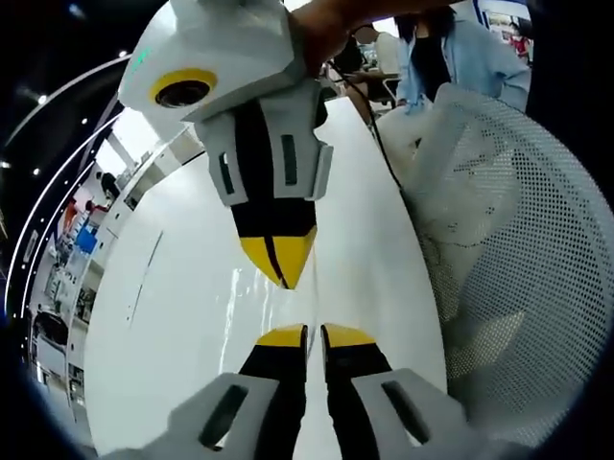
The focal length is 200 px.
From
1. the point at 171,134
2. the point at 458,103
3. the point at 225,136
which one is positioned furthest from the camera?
the point at 171,134

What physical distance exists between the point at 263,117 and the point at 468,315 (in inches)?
9.47

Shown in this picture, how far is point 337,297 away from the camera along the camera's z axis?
0.206 meters

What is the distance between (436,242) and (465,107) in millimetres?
159

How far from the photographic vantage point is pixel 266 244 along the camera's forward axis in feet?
0.453

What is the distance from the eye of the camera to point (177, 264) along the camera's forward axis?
343 millimetres

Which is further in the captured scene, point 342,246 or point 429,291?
point 342,246

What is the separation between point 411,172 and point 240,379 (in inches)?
11.04

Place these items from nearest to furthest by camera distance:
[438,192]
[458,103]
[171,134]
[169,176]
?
[458,103]
[438,192]
[169,176]
[171,134]

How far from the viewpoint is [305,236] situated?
0.127m

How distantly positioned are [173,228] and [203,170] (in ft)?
0.872

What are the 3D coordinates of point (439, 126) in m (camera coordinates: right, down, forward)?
(0.141, -0.119, 0.172)

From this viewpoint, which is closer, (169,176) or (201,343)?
(201,343)

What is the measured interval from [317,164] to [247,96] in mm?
53

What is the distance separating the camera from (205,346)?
0.214 metres

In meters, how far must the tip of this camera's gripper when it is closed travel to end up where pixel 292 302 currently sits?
0.101

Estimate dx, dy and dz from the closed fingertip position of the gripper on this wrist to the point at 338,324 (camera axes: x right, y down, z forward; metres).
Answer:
(0.027, 0.042, 0.063)

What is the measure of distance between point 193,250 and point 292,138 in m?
0.344

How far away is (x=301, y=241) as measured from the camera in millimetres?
128

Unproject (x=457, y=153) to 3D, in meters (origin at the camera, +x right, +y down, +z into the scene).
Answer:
(0.158, -0.086, 0.169)

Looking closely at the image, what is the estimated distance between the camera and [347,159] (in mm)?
346

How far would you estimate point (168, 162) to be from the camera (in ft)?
7.386

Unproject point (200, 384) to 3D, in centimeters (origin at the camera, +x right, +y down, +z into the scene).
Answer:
(-14.9, 20.1, 17.9)

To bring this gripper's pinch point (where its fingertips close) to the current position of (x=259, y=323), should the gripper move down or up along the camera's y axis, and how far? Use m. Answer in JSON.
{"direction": "down", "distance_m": 0.056}

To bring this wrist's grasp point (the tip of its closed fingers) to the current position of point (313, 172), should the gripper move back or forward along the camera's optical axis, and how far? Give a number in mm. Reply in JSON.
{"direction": "back", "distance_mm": 21}

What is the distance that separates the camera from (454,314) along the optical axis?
15.7 centimetres

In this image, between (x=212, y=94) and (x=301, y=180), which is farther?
(x=301, y=180)
